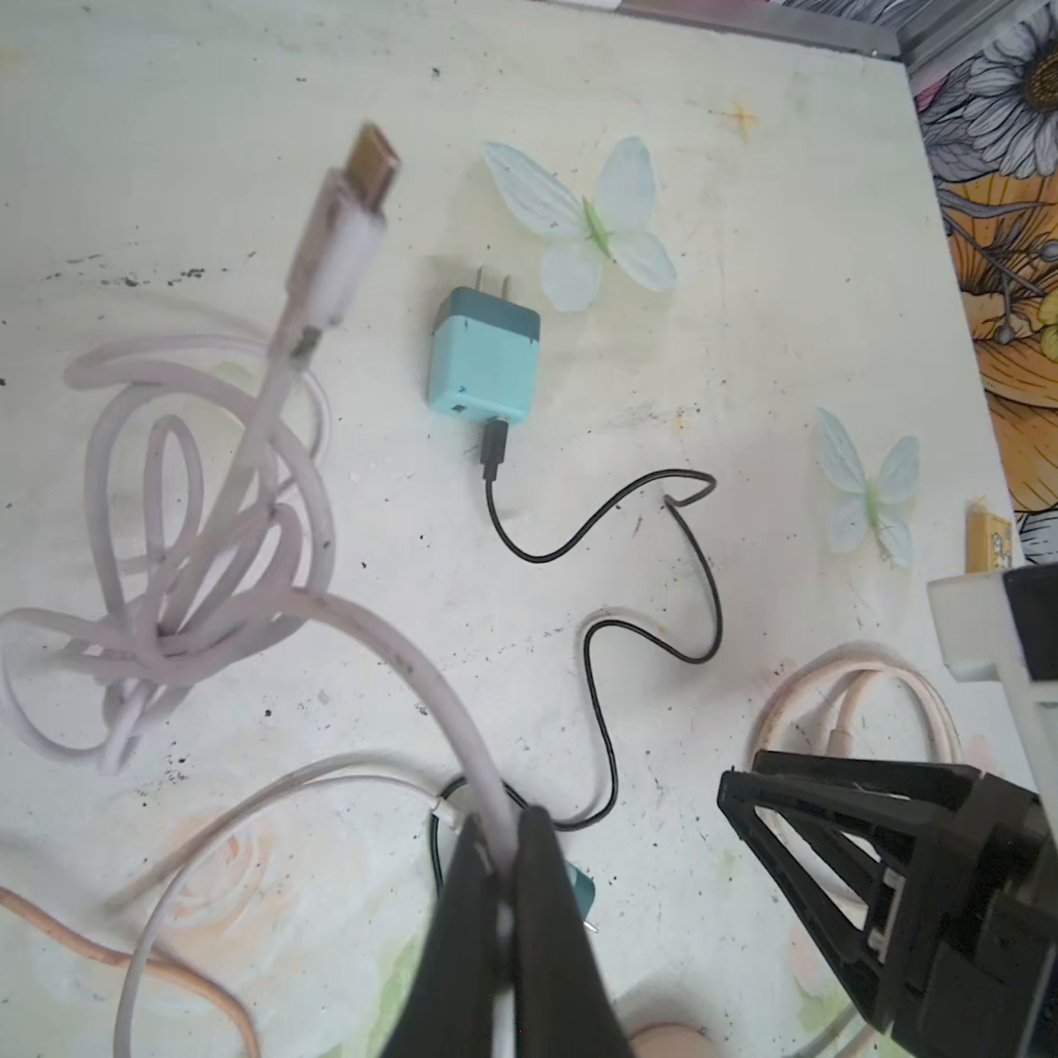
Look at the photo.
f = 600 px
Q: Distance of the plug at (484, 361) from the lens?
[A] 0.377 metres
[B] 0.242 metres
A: B
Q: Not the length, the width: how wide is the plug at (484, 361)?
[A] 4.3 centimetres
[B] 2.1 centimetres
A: A
